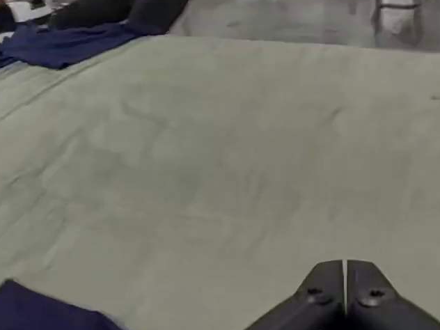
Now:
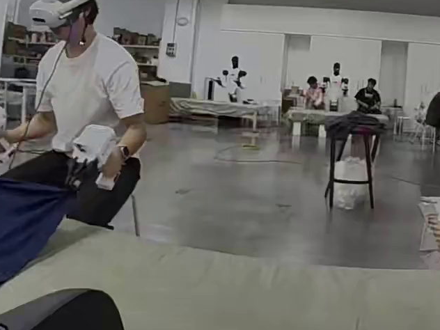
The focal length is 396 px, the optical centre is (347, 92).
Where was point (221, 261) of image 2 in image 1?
[270, 46]
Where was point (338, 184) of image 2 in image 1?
[384, 9]
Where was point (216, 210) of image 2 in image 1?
[266, 39]
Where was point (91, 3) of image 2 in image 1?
out of view
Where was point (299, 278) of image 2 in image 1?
[344, 55]
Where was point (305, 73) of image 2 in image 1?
out of view
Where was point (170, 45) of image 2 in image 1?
out of view
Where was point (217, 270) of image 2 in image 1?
[266, 52]
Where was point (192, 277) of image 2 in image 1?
[243, 58]
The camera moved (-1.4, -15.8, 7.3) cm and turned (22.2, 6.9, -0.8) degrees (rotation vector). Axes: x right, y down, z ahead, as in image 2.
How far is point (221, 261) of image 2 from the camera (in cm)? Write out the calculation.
Same point in image 1: (270, 46)
Lens distortion: too large to triangulate
Depth: about 93.4 cm
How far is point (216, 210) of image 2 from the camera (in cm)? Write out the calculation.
Same point in image 1: (266, 39)
Lens distortion: too large to triangulate
Depth: about 277.8 cm
